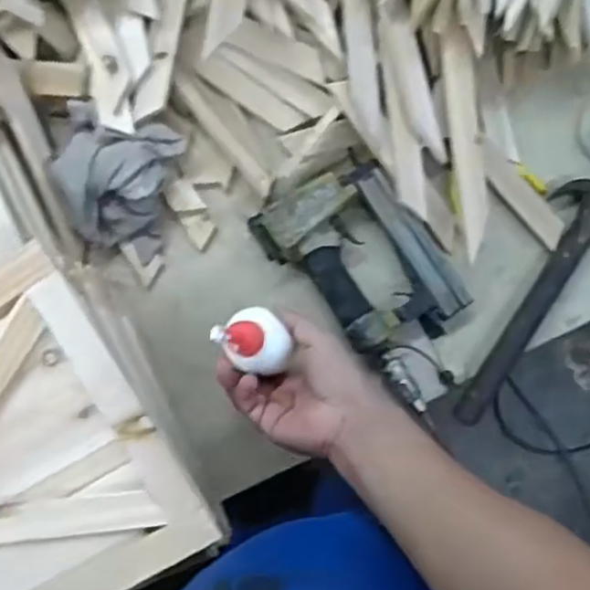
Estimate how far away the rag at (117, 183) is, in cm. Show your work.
Edges: (147, 123), (109, 250)
True span ≈ 12.5 cm
Span in the image = sqrt((147 - 109)^2 + (250 - 123)^2) = 133 px
Focal length ≈ 680 px
Distance from the camera = focal length * true span / span in the image = 680 * 12.5 / 133 = 63.9 cm
